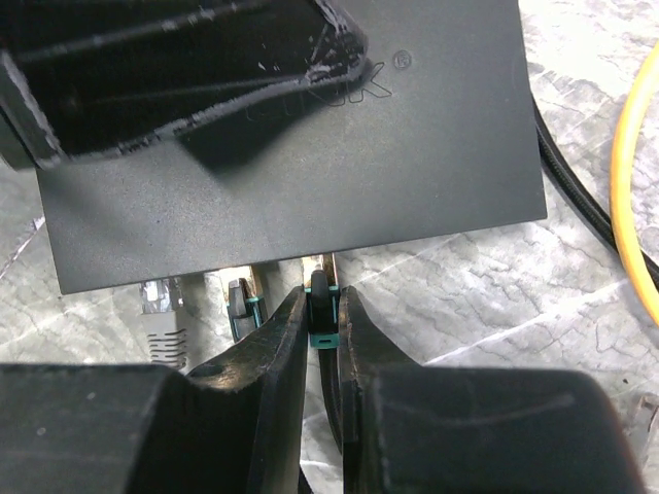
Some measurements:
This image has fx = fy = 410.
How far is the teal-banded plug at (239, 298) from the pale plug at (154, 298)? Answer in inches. 1.2 in
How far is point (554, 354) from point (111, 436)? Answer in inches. 6.1 in
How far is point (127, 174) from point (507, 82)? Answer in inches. 4.7 in
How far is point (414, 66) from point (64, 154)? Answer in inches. 3.7 in
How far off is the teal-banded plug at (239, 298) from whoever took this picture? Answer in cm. 14.1 cm
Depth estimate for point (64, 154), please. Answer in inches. 3.1 in
